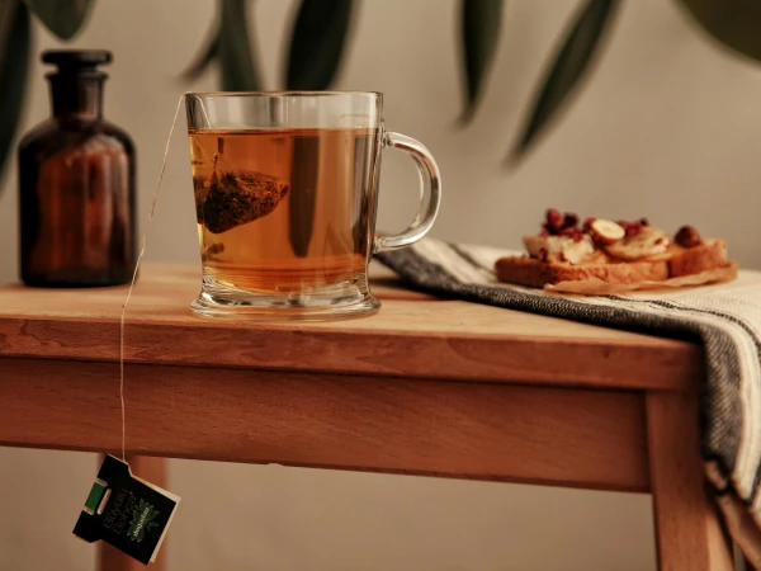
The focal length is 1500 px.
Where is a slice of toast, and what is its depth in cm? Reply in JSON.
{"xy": [614, 258], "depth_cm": 74.8}
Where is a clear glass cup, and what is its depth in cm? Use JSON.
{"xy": [293, 199], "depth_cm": 64.8}
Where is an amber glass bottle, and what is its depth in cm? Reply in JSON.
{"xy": [76, 183], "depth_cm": 79.7}
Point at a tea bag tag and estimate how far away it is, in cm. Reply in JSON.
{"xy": [126, 511], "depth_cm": 63.6}
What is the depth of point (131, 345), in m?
0.65
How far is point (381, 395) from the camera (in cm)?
63.1
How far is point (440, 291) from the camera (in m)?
0.74
